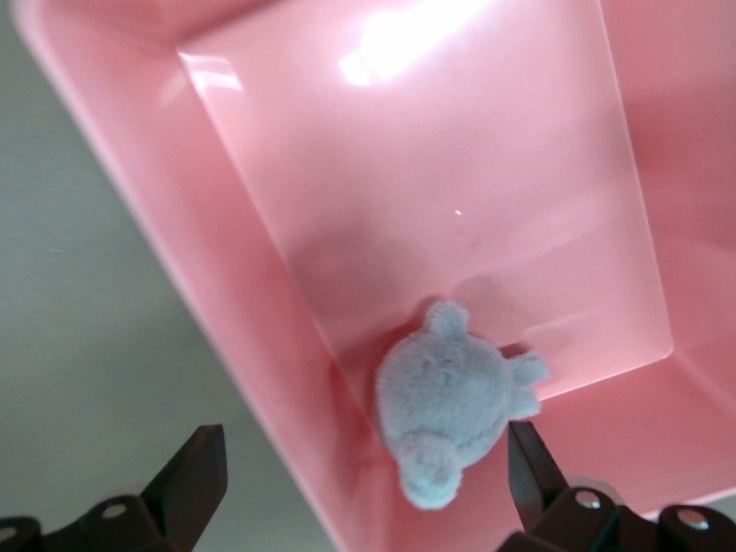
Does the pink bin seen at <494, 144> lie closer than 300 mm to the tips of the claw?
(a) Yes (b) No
(a) Yes
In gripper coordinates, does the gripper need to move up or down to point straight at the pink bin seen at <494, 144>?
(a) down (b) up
(b) up
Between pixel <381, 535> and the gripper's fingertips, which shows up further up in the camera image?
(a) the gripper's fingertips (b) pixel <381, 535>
(a) the gripper's fingertips
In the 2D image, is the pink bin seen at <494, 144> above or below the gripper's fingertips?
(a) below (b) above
(b) above
